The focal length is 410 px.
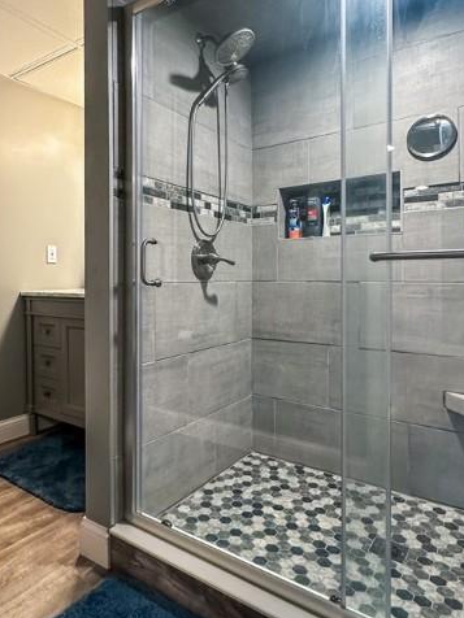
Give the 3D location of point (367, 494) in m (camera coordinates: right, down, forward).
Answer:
(0.37, 0.51, 1.22)

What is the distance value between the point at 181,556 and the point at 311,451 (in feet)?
3.23

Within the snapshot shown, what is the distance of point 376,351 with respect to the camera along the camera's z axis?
1270mm

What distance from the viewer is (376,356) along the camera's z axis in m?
1.27

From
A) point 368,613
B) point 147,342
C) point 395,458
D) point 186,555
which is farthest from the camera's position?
point 395,458

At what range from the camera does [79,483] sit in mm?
1995

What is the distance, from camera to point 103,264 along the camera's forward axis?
4.65ft

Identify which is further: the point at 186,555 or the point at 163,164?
the point at 163,164

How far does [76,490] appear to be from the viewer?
1928 millimetres

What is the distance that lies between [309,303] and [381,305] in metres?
0.84

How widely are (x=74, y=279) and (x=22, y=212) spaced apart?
23.2 inches

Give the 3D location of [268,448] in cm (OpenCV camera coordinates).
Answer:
(18, 73, 225)

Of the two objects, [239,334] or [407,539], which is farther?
[239,334]

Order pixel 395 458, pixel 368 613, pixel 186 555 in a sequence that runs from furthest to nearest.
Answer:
pixel 395 458 → pixel 186 555 → pixel 368 613

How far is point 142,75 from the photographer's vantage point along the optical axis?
148cm

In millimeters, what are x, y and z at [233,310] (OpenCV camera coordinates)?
(-2, 4, 2131)

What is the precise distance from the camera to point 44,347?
242cm

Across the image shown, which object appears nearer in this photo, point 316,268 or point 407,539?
point 407,539

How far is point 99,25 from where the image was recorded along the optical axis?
4.49ft

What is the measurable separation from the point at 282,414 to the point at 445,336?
2.87 feet

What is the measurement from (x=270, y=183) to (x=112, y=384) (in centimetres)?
135

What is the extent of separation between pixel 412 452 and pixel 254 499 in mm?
721

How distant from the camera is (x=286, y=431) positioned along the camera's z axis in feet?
7.28
